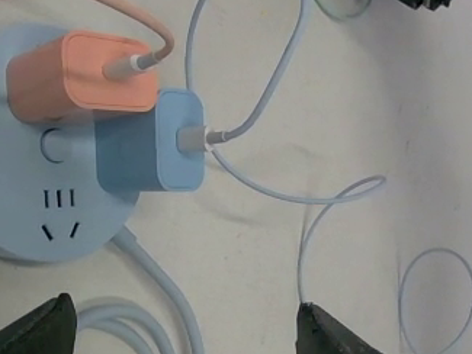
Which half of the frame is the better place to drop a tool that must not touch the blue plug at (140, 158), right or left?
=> right
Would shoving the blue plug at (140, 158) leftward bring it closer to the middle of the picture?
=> no
